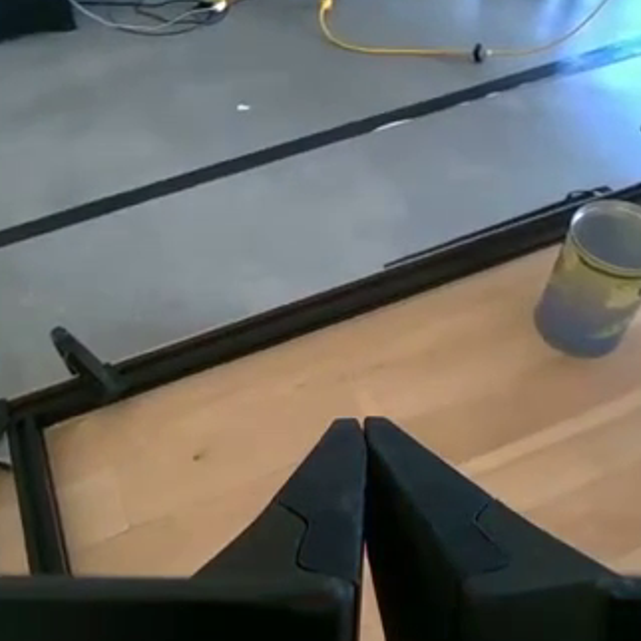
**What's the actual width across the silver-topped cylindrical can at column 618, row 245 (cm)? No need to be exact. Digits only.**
6

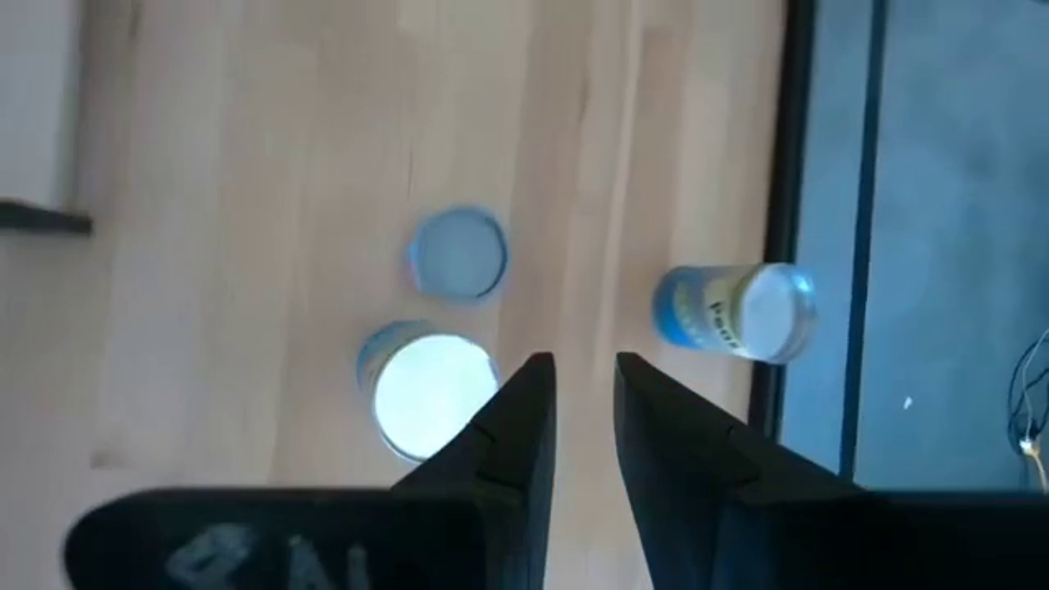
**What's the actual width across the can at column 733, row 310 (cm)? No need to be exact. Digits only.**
6

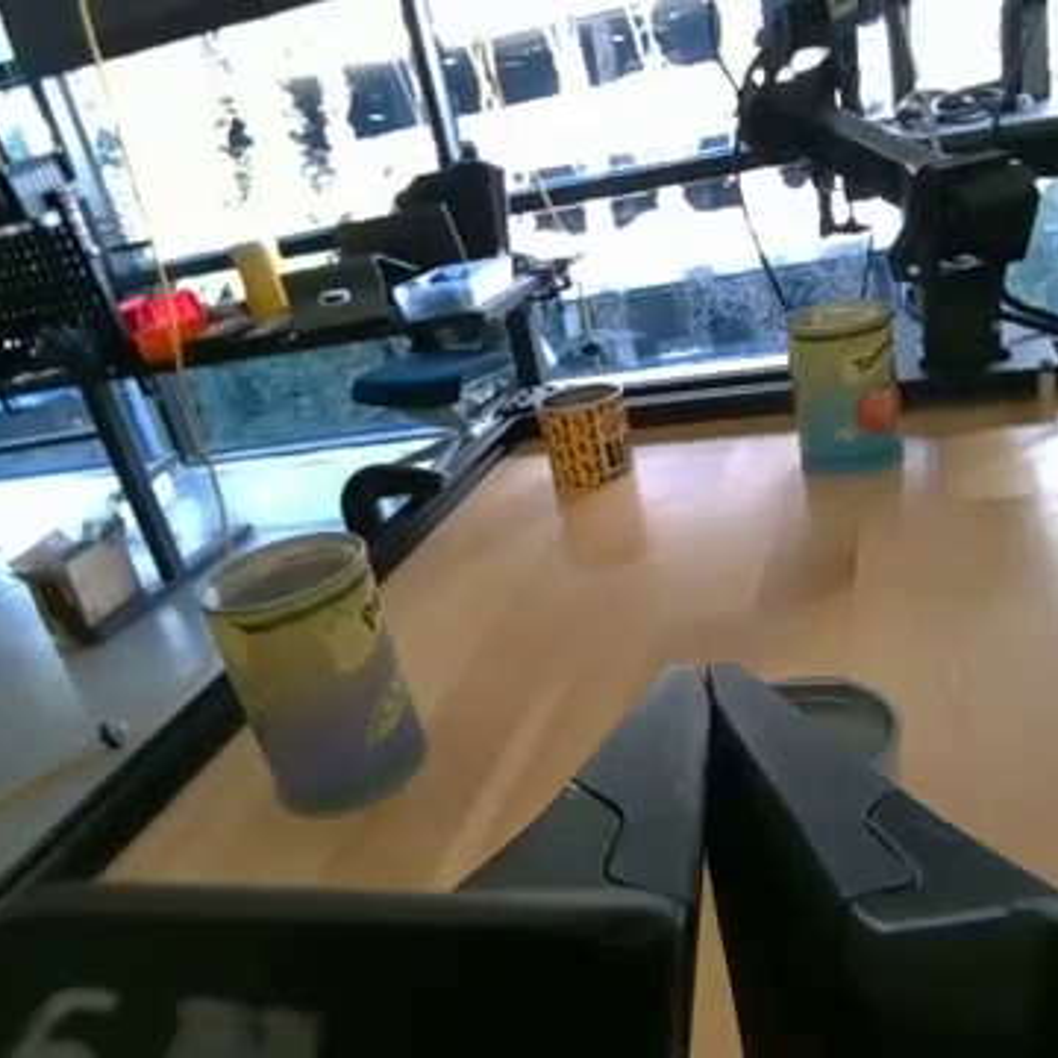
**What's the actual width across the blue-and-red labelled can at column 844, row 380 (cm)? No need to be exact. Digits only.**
6

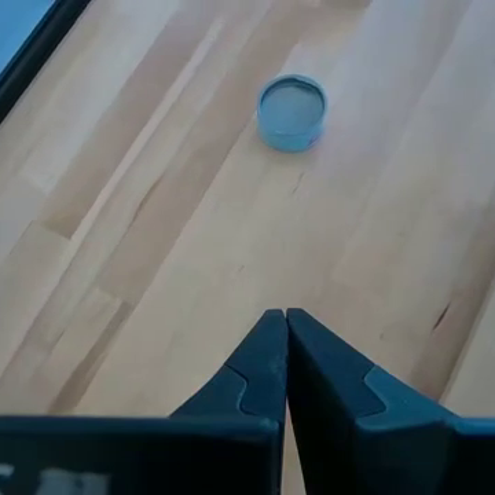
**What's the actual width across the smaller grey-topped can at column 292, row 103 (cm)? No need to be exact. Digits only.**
6

